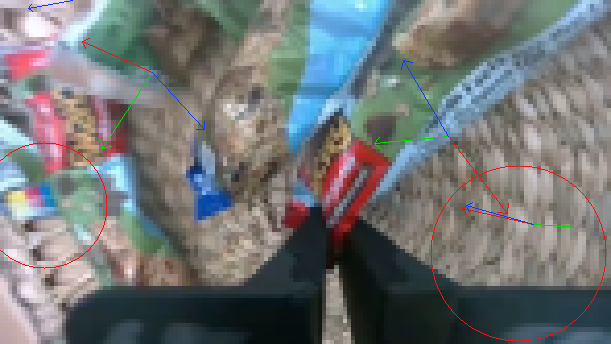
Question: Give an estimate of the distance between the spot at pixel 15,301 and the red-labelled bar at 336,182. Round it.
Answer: I'd say 23 cm.

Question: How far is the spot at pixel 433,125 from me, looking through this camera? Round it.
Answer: That's 8 cm.

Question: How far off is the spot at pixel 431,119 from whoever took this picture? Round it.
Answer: I'd estimate 8 cm.

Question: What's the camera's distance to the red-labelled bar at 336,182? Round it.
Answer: 9 cm from the camera.

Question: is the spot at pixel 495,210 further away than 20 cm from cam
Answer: no

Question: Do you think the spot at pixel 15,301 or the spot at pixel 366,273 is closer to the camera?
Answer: The closer one is the spot at pixel 366,273.

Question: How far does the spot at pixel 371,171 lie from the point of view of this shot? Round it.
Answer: I'd say 8 cm.

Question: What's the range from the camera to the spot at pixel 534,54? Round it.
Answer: The camera is 7 cm from the spot at pixel 534,54.

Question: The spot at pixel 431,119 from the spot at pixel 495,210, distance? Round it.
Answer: That's roughly 5 cm.

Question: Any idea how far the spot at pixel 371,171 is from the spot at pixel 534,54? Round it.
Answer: Around 5 cm.

